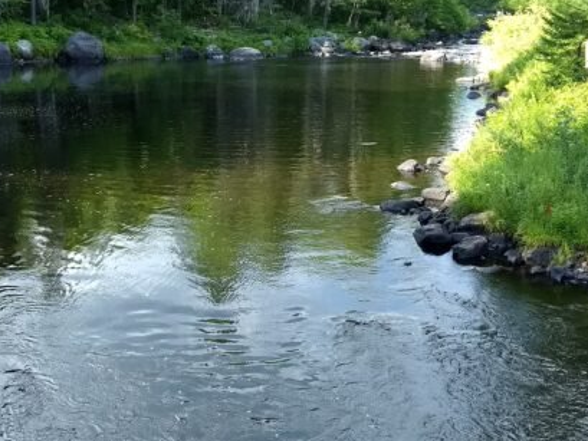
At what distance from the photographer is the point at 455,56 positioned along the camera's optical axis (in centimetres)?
5886

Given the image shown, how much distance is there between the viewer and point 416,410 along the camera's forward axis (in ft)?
29.9

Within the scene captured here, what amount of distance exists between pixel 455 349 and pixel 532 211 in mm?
4359

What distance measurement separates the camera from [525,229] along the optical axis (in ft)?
46.7

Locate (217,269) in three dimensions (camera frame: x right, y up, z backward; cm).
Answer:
(-117, -75, -1339)

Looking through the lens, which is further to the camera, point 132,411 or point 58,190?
point 58,190

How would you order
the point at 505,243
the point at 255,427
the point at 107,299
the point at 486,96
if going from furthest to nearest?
the point at 486,96 > the point at 505,243 > the point at 107,299 > the point at 255,427

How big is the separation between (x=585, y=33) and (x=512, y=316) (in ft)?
49.1

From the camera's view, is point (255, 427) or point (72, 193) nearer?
point (255, 427)

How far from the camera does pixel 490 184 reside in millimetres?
15422

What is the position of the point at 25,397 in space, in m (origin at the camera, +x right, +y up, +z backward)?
(-2.79, -1.84, -8.93)

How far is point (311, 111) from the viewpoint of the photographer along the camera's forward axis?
31387 mm

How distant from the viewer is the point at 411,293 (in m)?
12.6

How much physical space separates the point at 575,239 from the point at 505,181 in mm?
1789

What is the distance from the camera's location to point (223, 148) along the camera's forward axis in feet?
77.9

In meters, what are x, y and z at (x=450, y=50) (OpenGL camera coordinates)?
(11.42, 12.42, -65.62)

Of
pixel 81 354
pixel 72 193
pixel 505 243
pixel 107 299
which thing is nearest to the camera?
pixel 81 354

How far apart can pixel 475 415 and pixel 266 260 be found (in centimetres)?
544

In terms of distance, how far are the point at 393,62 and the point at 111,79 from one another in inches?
768

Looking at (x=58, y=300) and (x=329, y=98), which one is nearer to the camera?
(x=58, y=300)

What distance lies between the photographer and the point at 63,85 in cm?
3996

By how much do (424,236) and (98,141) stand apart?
12.7 meters

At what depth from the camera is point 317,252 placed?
47.2 feet
